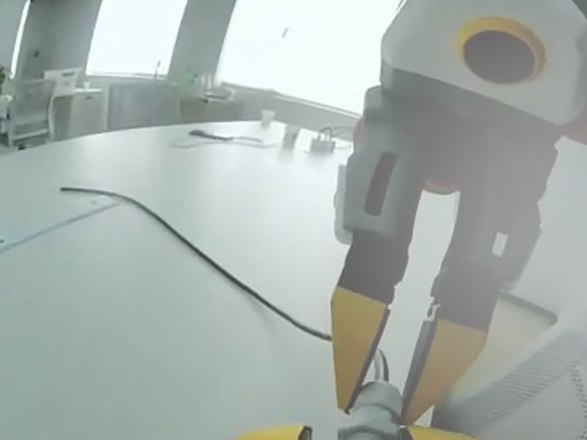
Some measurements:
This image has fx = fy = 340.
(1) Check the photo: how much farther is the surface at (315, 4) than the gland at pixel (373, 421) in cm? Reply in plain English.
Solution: 244.5 centimeters, approximately.
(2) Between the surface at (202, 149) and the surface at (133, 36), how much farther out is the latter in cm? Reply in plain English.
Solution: It's 240.2 centimeters farther away.
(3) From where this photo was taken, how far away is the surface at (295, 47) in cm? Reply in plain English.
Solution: The depth is 271.2 centimeters.
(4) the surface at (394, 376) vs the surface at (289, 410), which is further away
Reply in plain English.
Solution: The more distant is the surface at (394, 376).
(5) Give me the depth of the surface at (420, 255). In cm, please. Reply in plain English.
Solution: I'd say 63.2 centimeters.
